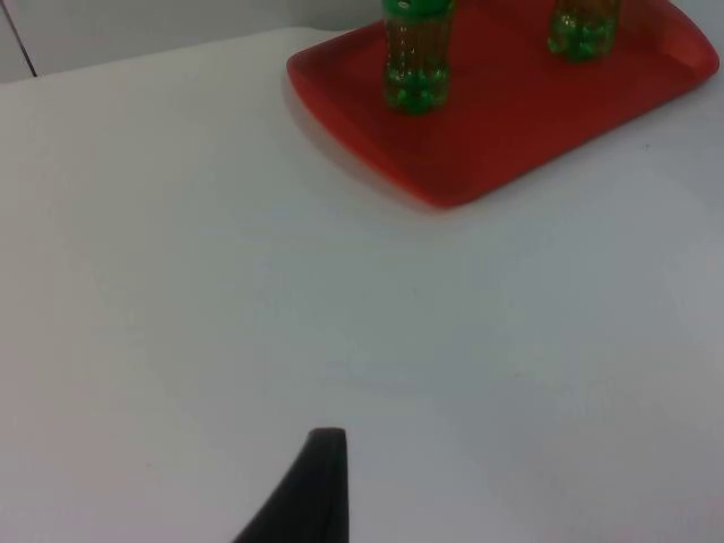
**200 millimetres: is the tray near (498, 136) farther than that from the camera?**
yes

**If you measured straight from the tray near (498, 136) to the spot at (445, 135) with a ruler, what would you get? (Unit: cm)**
4.7 centimetres

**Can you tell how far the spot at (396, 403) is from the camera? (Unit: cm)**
45.0 centimetres

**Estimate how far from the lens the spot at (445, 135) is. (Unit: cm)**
61.7 centimetres

